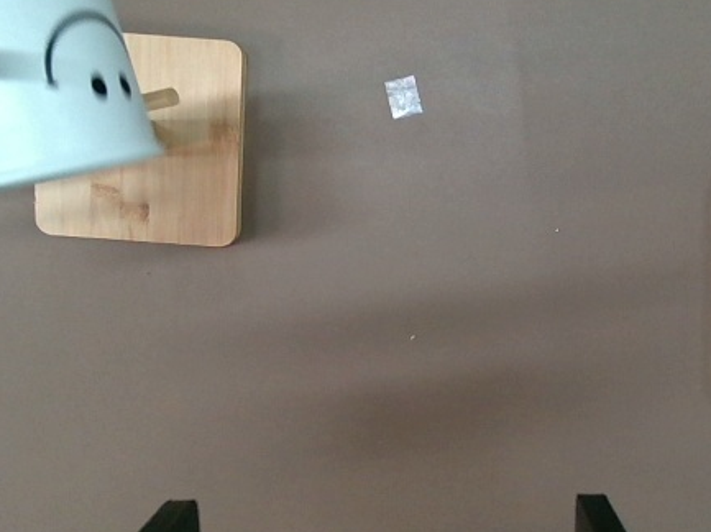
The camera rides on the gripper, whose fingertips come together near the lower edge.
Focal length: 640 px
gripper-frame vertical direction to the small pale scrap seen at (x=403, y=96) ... up
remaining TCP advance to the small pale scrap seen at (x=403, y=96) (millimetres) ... 352
